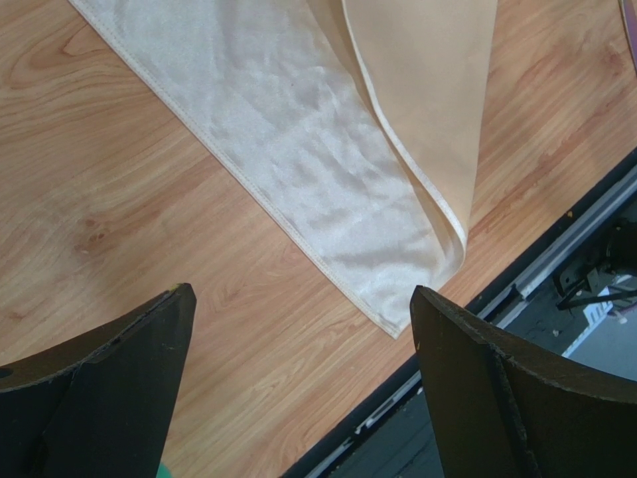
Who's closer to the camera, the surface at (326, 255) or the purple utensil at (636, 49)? surface at (326, 255)
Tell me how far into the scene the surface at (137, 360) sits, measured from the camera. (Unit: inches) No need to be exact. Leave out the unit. 4
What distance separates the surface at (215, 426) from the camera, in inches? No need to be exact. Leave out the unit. 14
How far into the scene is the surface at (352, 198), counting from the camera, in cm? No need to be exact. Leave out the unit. 37
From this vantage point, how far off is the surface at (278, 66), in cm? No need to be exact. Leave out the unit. 33
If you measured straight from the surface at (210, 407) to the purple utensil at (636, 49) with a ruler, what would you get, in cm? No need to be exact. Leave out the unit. 59
